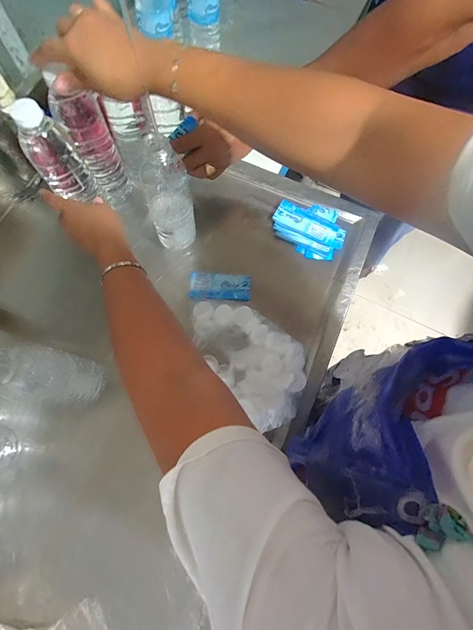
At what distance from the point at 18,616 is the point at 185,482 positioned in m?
0.387

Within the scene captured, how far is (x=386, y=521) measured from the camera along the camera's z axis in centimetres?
17.6

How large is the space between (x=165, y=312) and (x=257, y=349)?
0.561 feet

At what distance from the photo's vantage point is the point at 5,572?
1.328 feet

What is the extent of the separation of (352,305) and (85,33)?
1.365 m

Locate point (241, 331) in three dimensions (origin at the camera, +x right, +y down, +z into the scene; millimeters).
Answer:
(8, 26, 481)

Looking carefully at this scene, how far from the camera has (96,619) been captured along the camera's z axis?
1.259ft

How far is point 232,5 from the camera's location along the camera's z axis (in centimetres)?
72.0

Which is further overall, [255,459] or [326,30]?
[326,30]

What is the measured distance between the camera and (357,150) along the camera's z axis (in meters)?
0.262

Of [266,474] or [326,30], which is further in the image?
[326,30]

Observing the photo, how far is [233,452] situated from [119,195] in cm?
50.0

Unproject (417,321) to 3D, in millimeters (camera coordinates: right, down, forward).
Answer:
(847, 30, 1449)

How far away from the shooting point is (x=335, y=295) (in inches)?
20.29

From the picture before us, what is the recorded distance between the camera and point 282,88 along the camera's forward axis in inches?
10.39

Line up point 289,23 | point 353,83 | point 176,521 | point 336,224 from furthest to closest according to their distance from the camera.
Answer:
1. point 289,23
2. point 336,224
3. point 353,83
4. point 176,521

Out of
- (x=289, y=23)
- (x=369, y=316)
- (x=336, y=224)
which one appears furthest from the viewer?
(x=369, y=316)

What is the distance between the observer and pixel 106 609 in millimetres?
394

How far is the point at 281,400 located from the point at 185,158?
0.387 metres

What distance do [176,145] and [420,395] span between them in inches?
17.77

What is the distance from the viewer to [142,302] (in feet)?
1.088

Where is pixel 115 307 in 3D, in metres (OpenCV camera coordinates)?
(-0.124, -0.008, 0.318)

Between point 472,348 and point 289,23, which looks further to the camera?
point 289,23
